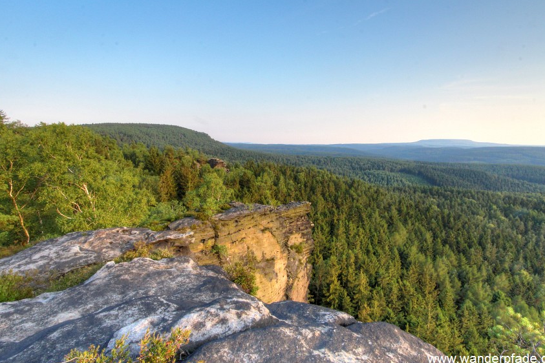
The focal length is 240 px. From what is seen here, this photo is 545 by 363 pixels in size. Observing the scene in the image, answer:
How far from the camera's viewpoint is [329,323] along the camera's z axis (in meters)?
6.04

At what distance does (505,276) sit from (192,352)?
267 ft

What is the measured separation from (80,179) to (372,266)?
5053 centimetres

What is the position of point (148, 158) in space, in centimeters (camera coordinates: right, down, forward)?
(-3054, -556, 5910)

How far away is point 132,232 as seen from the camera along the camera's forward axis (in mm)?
14567

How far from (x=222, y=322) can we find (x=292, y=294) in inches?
1100

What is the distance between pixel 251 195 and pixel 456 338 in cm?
4211

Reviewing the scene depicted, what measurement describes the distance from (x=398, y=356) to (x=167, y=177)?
4518 centimetres

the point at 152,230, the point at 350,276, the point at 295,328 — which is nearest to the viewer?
the point at 295,328

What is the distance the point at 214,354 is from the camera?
4.16 meters

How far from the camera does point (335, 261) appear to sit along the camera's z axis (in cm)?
4637

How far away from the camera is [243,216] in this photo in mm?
23923

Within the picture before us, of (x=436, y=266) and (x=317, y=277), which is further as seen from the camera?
(x=436, y=266)

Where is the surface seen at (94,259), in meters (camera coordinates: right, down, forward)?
(-7.92, 3.52, 10.77)

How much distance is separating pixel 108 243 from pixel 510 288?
81919 millimetres

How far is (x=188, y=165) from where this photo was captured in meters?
58.5

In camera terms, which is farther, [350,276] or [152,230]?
[350,276]

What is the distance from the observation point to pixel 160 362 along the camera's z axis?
11.1 feet

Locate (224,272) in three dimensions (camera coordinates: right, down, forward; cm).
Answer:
(-201, 380, 1001)

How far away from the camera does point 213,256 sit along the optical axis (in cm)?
2047

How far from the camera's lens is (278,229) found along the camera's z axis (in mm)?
29253

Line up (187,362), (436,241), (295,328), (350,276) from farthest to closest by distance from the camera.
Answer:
(436,241) > (350,276) > (295,328) > (187,362)
